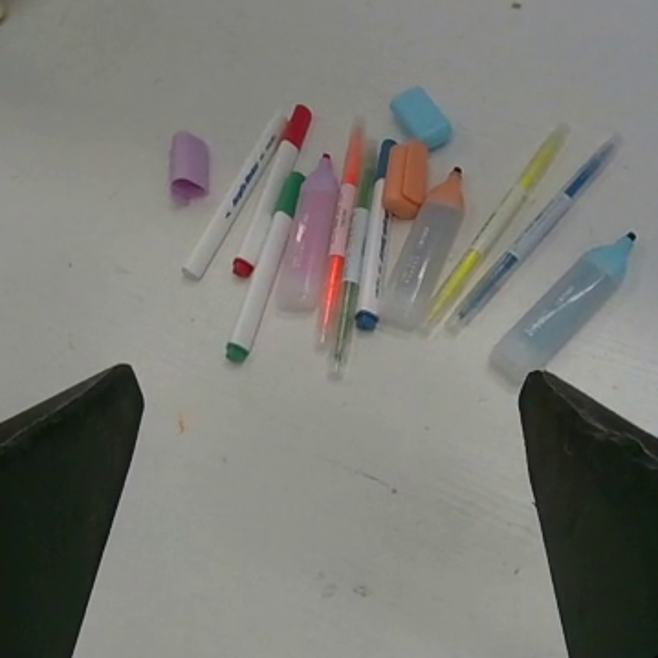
Robot self-check: advance 20 inches in gripper direction; still short of the red-capped marker at pixel (299, 120)? (Y/N) N
Distance between end-effector fingertips and the blue block at pixel (418, 114)? ~12.3 inches
lateral offset of the red-capped marker at pixel (299, 120) from the gripper fingers? left 1.3 inches
